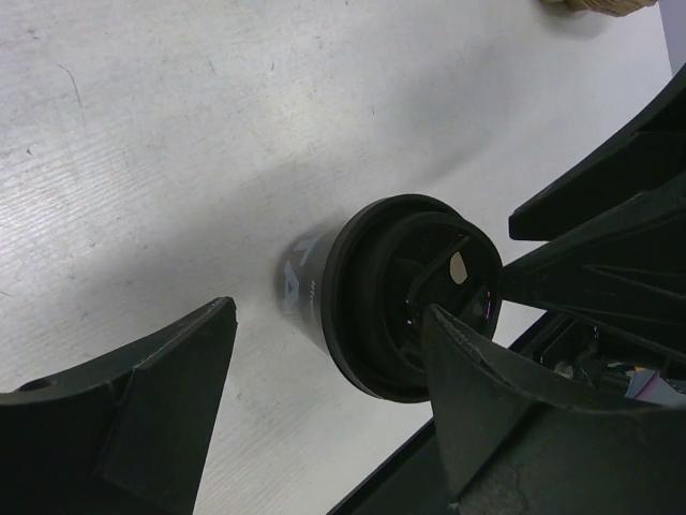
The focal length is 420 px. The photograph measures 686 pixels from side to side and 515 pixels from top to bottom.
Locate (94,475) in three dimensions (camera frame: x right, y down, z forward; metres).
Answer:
(-0.040, 0.035, 0.068)

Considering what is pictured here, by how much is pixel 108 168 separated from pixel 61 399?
0.583ft

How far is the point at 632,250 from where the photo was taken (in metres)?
0.138

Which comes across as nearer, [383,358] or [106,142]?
[383,358]

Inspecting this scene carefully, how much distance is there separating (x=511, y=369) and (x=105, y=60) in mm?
227

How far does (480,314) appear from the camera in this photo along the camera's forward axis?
0.599 feet

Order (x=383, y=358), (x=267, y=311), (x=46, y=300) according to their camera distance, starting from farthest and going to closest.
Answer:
1. (x=267, y=311)
2. (x=46, y=300)
3. (x=383, y=358)

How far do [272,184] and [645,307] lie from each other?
19.1cm

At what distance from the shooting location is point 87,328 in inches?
8.14

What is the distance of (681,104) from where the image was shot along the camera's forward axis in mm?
152

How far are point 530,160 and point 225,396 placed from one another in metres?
0.306

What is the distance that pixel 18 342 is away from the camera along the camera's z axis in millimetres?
193

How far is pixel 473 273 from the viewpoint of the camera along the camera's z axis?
0.183 m

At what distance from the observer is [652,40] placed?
1.471 feet

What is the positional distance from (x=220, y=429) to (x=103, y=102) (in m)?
0.185

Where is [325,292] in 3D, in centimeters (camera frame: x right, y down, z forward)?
(-0.6, 1.2, 16.2)

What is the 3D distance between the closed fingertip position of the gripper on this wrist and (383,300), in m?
0.023

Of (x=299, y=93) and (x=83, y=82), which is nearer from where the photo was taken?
(x=83, y=82)

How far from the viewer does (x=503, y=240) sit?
0.349 m

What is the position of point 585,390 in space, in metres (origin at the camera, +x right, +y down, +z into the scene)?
(0.045, 0.023, 0.076)

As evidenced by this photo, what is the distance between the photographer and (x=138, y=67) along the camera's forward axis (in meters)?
0.213

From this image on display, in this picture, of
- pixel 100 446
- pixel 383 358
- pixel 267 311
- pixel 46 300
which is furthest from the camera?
pixel 267 311

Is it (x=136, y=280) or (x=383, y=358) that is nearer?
(x=383, y=358)

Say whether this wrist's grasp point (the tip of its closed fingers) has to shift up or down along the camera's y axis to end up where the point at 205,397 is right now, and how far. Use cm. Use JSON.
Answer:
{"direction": "down", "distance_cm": 2.1}

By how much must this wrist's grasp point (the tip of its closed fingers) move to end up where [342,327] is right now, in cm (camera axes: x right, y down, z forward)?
(0.6, 0.8, 1.3)

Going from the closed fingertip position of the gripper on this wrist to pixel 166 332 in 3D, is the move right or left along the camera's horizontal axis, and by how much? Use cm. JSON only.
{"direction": "left", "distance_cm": 4.0}

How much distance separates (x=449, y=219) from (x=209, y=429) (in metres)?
0.117
